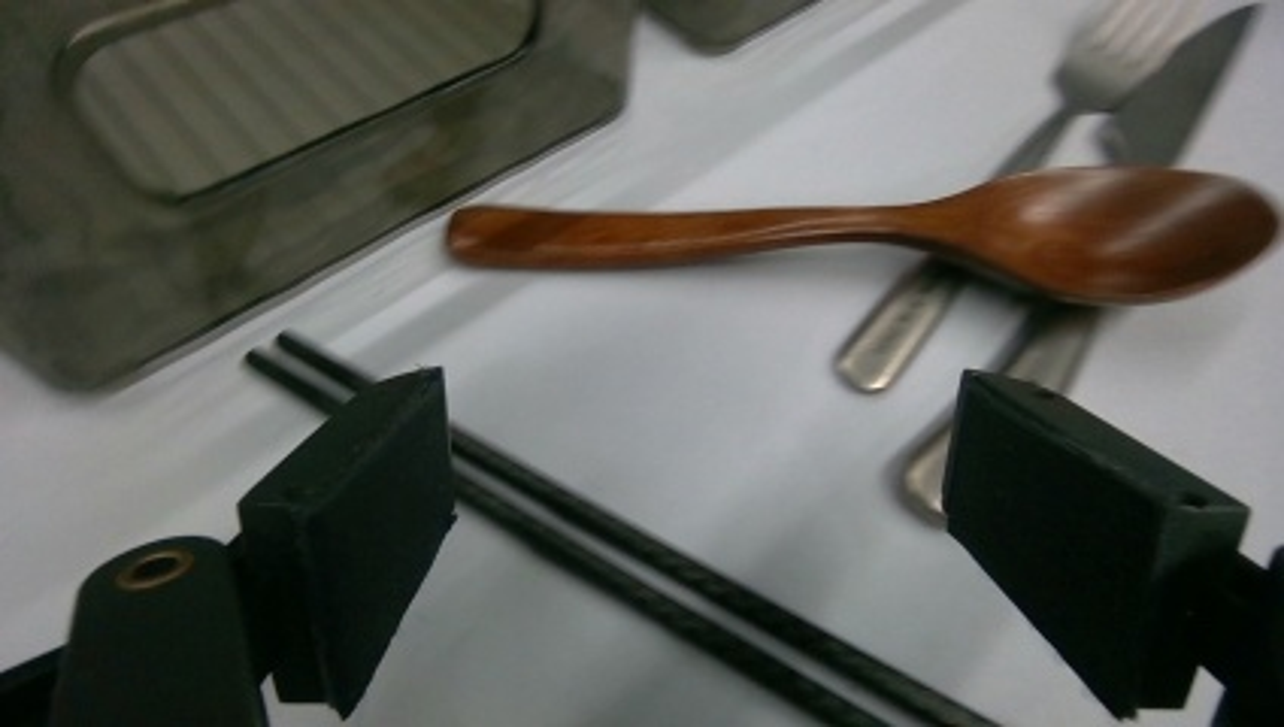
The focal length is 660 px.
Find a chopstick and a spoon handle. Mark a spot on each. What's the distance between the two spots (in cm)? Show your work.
Chopstick: at (319, 380), depth ≈ 13.8 cm
Spoon handle: at (498, 234), depth ≈ 15.4 cm
Difference across the image ≈ 4.8 cm
Depth difference = 15.4 − 13.8 = 1.6 cm
Distance = √(difference across the image² + depth difference²) = √(4.8² + 1.6²) = 5.1 cm
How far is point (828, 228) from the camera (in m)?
0.15
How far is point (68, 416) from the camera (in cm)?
13.1
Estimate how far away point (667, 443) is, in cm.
13.7
